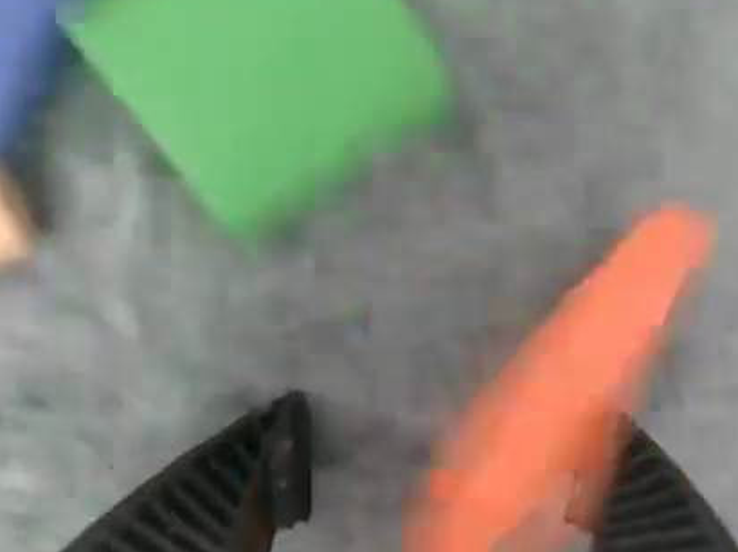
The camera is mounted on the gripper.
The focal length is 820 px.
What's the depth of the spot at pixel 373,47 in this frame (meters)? 0.107 metres.
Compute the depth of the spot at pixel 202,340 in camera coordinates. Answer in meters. 0.119 metres.
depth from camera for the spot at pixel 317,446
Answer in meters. 0.123 metres.
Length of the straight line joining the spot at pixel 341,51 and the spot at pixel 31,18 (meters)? 0.039 metres.
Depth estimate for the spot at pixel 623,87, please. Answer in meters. 0.118 metres.
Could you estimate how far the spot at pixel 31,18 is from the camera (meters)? 0.100 metres.
